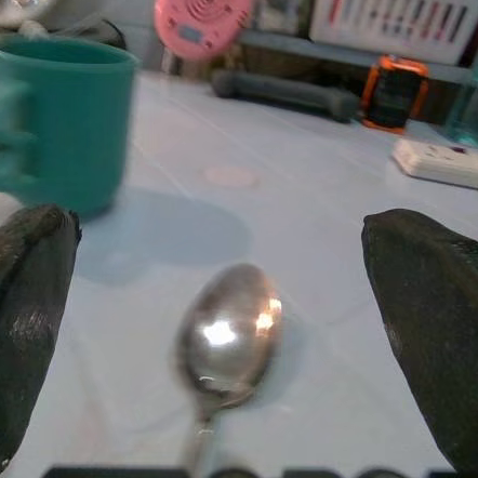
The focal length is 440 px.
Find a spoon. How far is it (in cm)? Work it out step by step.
Position in the image: (229, 332)
Edges: (178, 348), (256, 388)
Apparent size = √((256 − 178)² + (388 − 348)²) = 88 px
True size ≈ 3.4 cm
Distance = focal length × true size / apparent size = 440 × 3.4 / 88 = 17.0 cm
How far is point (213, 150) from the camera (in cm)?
39.0
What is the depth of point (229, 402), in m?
0.158
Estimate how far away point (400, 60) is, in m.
0.522
